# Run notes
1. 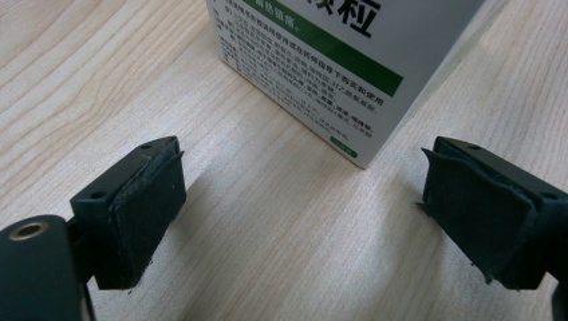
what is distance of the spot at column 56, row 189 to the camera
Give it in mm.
around 103 mm
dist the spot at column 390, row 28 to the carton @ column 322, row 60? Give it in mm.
around 23 mm
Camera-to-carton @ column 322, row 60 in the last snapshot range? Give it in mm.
around 77 mm
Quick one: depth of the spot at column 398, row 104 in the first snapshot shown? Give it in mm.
around 70 mm
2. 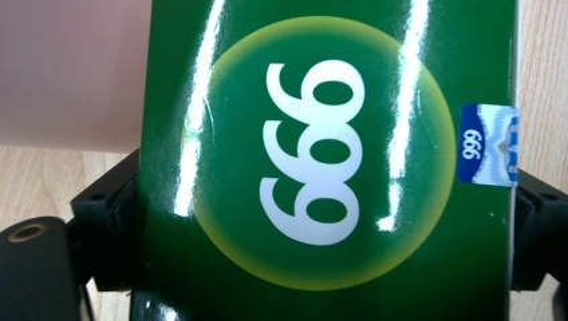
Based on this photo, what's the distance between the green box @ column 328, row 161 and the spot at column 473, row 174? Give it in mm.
around 31 mm
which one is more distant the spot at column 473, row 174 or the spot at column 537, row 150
the spot at column 537, row 150
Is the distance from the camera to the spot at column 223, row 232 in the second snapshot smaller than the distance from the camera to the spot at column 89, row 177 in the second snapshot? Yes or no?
yes
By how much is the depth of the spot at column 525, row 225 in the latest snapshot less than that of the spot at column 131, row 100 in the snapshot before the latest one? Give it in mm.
52 mm
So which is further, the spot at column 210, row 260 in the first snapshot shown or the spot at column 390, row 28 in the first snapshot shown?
the spot at column 210, row 260 in the first snapshot shown
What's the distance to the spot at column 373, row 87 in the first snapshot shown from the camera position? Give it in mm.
around 71 mm
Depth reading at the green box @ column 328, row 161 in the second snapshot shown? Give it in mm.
around 63 mm
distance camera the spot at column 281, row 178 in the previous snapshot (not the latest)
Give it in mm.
around 104 mm
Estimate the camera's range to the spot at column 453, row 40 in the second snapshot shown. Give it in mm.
around 61 mm
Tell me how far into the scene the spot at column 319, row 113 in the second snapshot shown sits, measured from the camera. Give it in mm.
around 63 mm
